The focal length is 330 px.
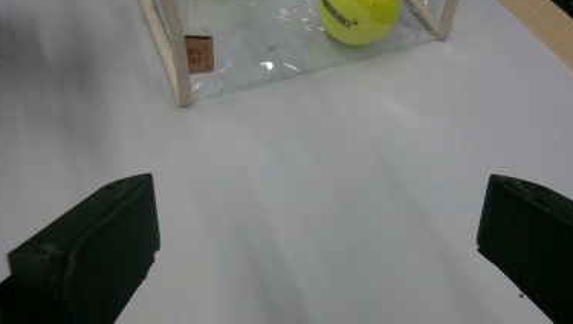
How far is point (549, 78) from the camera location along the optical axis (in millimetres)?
294

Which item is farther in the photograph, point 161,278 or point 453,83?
point 453,83

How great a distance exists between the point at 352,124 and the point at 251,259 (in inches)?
4.92

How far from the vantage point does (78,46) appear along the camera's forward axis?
27.5 cm

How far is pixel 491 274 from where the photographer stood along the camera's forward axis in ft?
0.669

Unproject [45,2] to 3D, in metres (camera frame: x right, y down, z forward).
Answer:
(-0.216, -0.143, 0.298)

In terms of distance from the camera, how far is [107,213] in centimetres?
6.8

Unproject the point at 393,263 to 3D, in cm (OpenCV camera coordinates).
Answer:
(6.6, 6.3, 20.3)

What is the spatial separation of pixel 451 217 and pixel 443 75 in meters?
0.132

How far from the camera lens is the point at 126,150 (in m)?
0.230

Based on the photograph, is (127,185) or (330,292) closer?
(127,185)

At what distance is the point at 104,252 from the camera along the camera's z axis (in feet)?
0.213

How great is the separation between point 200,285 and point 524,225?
0.542 ft

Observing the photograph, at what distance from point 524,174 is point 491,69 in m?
0.107

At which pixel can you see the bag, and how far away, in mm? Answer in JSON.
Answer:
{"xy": [173, 51], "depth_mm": 208}

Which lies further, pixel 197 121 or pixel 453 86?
pixel 453 86

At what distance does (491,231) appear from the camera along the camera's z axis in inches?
3.35

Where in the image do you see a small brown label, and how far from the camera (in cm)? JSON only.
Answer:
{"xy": [199, 54], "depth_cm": 21.8}

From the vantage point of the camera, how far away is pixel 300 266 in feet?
0.653
